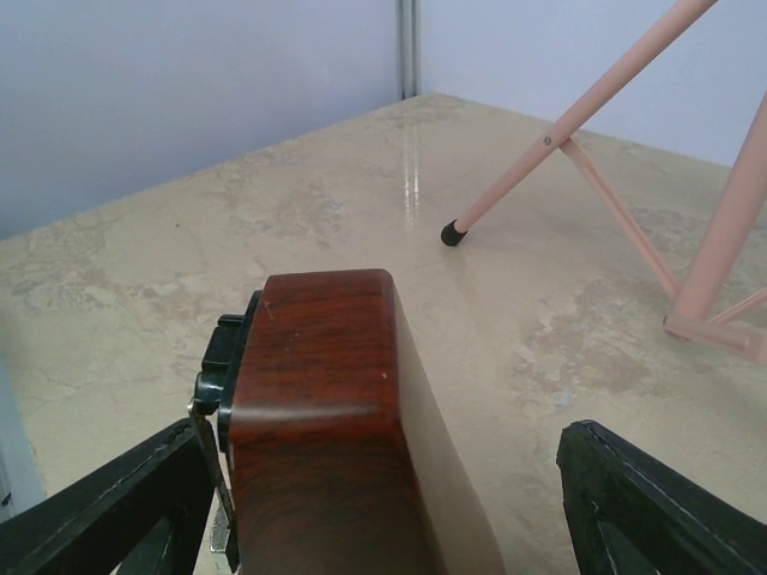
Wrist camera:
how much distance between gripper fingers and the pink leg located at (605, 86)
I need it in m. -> 0.256 metres.
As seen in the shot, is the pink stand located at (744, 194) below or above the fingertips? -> Above.
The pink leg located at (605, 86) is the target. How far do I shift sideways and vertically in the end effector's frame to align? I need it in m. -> Right 0.123 metres, up 0.057 metres.
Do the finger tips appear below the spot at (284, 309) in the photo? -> Yes.
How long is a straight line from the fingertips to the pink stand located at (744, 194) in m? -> 0.236 metres.
